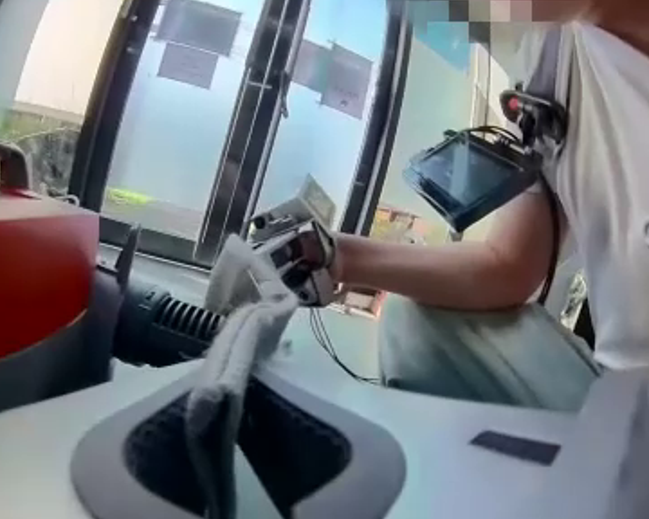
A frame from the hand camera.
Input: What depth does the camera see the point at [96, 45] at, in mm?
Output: 842 mm
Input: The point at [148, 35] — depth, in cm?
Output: 95 cm
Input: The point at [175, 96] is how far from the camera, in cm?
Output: 112 cm
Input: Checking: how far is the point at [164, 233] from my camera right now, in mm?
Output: 1290 mm
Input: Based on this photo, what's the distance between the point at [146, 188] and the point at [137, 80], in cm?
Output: 61 cm
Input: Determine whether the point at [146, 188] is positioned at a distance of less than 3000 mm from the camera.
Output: yes
